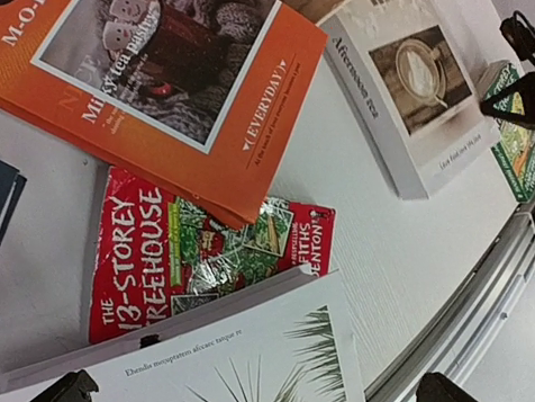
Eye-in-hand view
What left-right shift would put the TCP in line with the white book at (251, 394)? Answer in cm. left by 0.5 cm
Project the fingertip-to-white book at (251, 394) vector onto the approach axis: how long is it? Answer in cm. about 10.9 cm
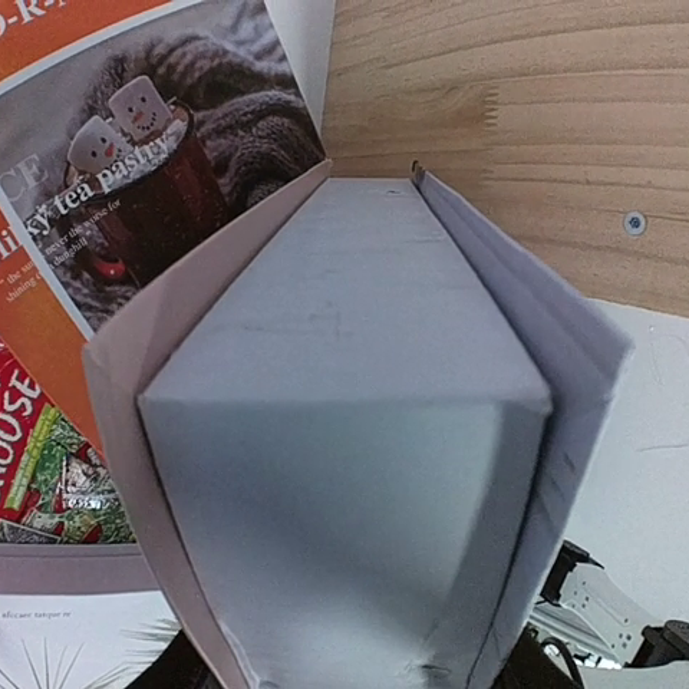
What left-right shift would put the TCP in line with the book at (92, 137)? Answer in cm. left by 10.3 cm
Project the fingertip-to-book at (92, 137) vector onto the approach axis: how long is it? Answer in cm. about 11.4 cm
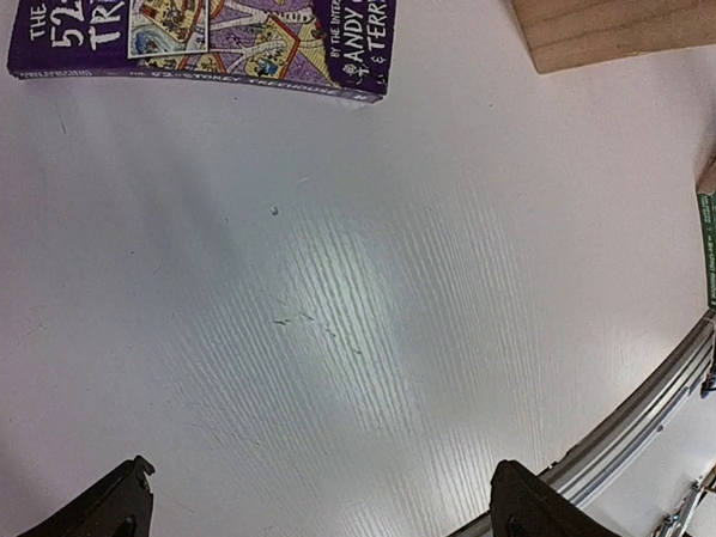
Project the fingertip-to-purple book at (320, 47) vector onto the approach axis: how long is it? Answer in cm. about 15.1 cm
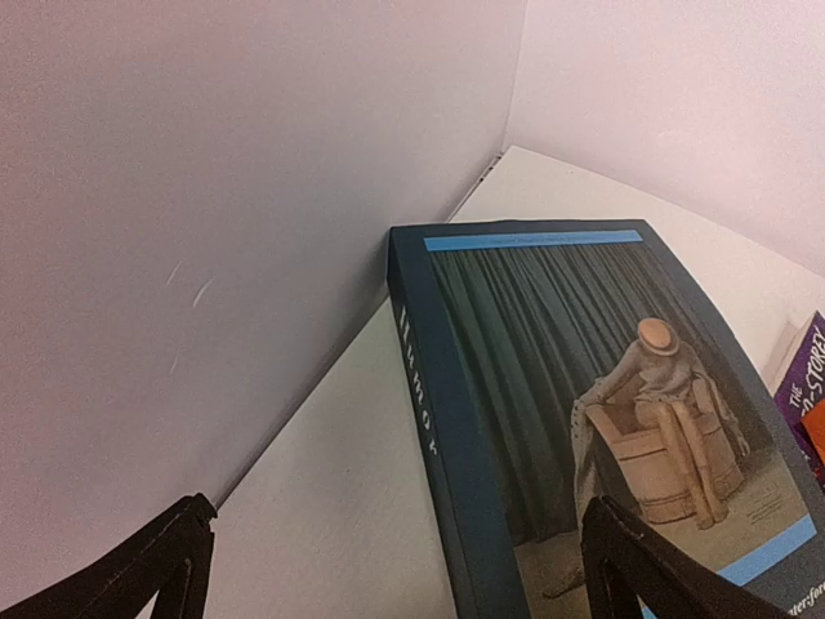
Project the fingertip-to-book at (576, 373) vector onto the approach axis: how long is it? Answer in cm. about 8.4 cm
